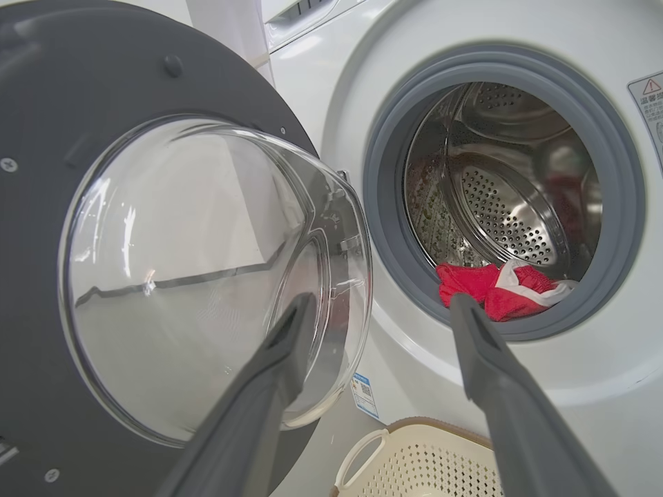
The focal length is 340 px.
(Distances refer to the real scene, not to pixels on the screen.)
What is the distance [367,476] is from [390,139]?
0.473 meters

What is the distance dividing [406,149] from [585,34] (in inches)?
10.17

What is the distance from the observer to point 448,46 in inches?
13.08

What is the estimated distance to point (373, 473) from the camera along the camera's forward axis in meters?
0.477

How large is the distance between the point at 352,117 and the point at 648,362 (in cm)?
42.7

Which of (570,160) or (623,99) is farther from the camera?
(570,160)

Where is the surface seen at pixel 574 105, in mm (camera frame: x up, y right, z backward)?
(118, 199, -262)

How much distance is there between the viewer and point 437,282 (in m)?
0.509

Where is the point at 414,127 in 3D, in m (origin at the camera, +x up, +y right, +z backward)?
(0.164, 0.111, -0.459)

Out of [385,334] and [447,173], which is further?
[447,173]

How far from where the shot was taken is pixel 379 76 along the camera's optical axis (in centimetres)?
40.6

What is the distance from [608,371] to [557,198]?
40.2 centimetres

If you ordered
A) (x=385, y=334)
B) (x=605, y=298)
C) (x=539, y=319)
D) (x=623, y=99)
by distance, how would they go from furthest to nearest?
(x=385, y=334)
(x=539, y=319)
(x=605, y=298)
(x=623, y=99)

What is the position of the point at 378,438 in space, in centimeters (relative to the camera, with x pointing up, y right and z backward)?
(-28.8, 7.0, -49.0)

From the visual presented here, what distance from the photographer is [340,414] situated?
741 millimetres

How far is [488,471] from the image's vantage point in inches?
17.16

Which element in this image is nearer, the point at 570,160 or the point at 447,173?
the point at 570,160

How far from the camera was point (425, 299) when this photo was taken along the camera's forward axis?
0.474m

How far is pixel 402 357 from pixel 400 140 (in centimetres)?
32.6

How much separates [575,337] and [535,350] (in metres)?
0.051

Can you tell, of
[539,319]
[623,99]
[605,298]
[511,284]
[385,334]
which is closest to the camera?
[623,99]

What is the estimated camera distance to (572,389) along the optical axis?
1.102 feet

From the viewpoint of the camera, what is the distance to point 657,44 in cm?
21.2
